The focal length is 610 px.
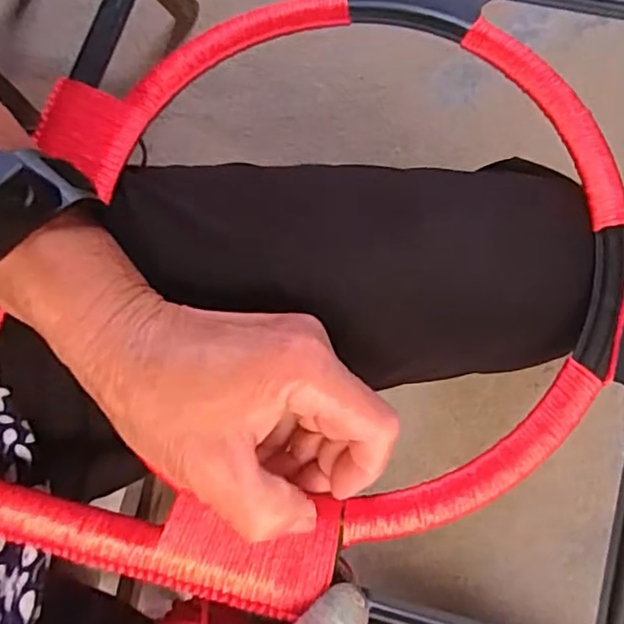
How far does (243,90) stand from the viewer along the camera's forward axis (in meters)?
0.924

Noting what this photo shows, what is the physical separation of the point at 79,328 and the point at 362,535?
14.8 cm

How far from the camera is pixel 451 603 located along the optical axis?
0.750 meters

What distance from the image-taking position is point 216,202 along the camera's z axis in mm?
321

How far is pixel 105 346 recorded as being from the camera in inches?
10.15

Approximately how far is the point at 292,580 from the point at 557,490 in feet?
1.919

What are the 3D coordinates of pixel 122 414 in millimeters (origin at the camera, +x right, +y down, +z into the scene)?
(-70, 38, 256)

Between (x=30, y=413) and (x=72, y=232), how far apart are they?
0.344 feet

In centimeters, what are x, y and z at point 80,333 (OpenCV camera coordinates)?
(-8.8, 0.7, 26.0)

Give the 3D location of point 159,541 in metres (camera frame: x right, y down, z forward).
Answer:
(-0.063, 0.100, 0.292)

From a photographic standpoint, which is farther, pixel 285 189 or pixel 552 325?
pixel 285 189

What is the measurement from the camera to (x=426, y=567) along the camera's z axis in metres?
0.772

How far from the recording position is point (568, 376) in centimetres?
26.6

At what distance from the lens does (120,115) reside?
33.3 centimetres

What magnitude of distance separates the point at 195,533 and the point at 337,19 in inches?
10.63

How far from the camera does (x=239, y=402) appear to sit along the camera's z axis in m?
0.249

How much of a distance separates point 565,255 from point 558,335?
4.0cm

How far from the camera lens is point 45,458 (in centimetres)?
33.0

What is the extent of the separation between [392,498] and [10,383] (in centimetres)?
19.4
